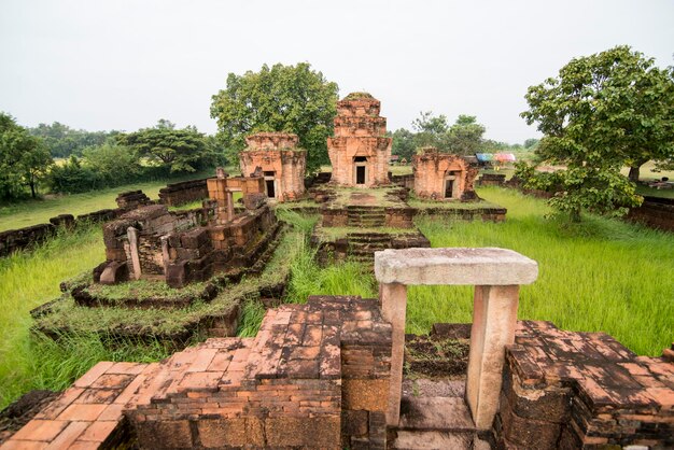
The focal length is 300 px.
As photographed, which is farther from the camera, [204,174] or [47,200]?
[204,174]

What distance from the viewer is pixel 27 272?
24.4 feet

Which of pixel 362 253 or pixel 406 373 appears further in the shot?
pixel 362 253

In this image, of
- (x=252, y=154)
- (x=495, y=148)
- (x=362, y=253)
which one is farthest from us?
(x=495, y=148)

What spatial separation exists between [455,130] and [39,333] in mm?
33816

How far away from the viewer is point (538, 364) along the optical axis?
2.54 m

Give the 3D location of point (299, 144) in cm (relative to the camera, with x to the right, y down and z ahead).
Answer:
(-211, -456, 1708)

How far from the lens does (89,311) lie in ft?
16.6

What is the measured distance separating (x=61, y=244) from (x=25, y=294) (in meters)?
4.46

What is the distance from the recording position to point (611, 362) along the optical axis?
8.59 ft

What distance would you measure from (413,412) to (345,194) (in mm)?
10073

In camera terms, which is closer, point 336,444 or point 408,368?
point 336,444

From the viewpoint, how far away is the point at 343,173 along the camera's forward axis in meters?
14.9

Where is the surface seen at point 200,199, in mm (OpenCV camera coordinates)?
(-8969, -1666, 19766)

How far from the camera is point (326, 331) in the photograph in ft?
9.25

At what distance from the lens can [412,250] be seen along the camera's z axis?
2893mm

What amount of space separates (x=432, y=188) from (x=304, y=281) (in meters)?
10.3

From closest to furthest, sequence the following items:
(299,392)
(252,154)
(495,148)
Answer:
(299,392) → (252,154) → (495,148)

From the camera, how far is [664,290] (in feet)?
18.5

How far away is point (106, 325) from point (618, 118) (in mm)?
11863

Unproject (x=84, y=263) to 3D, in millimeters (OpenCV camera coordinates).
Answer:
(-6914, 1047, 8219)

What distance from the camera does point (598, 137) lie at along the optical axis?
7914 mm

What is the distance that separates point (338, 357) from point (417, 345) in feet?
6.73
